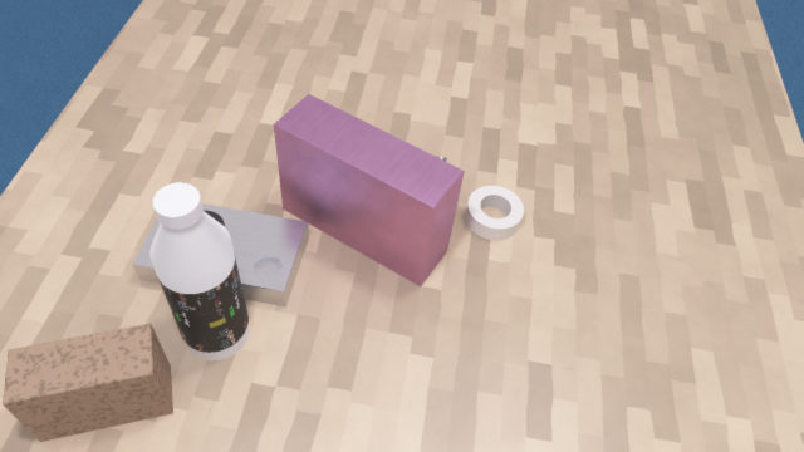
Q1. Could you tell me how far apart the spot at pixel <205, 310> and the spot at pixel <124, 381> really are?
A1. 73 millimeters.

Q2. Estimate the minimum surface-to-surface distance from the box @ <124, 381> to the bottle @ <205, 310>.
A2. 19 millimeters.

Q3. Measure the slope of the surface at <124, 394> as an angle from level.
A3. 90 deg.

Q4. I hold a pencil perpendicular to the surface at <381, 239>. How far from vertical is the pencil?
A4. 90 deg.

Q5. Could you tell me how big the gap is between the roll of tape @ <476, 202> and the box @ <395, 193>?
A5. 38 millimeters.

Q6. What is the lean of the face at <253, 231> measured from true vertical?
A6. 90 deg.

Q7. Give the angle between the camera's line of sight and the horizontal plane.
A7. 51 deg.

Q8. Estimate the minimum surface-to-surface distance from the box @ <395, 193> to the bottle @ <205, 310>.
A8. 113 millimeters.

